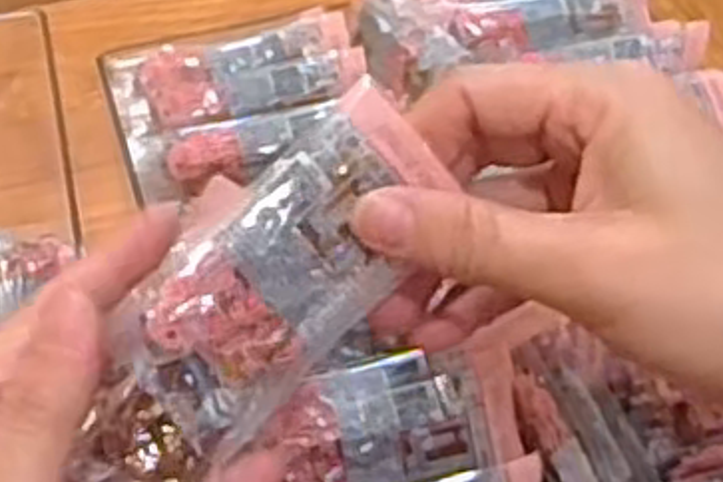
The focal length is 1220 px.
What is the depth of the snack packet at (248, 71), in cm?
44.5
